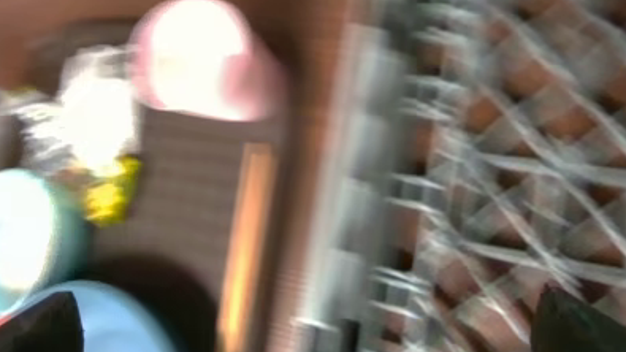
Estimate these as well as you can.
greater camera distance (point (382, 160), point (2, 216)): point (2, 216)
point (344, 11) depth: 15.3 inches
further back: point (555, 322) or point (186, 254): point (186, 254)
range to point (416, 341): 13.0 inches
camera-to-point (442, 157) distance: 13.1 inches
